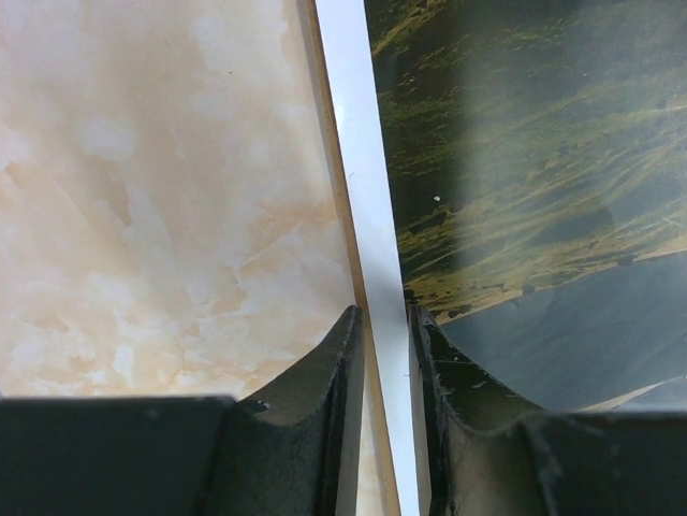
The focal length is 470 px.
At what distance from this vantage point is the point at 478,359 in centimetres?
15.4

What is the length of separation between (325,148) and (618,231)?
0.301 ft

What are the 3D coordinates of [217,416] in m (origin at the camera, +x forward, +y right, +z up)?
(0.033, -0.009, -0.011)

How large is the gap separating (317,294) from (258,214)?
32 mm

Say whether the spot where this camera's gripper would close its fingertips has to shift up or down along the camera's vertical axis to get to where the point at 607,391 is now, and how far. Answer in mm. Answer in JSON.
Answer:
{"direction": "down", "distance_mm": 27}

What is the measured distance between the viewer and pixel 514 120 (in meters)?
0.13

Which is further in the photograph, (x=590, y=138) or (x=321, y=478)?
(x=590, y=138)

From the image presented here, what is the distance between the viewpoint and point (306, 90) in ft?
0.43

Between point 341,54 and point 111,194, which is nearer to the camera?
point 341,54

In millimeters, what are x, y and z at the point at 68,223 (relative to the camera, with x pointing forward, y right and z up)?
(159, -89, 11)

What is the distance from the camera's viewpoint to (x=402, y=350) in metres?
0.16

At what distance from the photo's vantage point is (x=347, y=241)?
0.482 ft

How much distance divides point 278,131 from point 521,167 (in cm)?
7.2

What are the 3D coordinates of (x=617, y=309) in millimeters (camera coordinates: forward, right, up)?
(141, 88, -16)

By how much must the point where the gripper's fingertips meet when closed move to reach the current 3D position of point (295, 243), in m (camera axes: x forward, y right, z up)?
(0.001, -0.029, 0.024)

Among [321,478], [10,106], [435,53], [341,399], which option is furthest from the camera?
[10,106]

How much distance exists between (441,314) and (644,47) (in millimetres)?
95

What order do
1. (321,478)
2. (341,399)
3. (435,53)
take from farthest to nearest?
(435,53)
(341,399)
(321,478)

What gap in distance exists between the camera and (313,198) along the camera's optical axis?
0.14 metres

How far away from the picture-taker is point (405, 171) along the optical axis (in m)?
0.14

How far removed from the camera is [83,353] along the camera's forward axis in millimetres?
177

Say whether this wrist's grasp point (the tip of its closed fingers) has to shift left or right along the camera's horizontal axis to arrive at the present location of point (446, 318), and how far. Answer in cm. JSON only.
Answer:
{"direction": "right", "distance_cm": 2.0}

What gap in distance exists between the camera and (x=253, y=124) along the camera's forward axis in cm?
13.8

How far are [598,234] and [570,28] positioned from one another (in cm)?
5.9

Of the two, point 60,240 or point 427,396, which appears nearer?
point 427,396

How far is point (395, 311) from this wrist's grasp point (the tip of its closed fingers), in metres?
0.005

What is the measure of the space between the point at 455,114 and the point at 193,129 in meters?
0.08
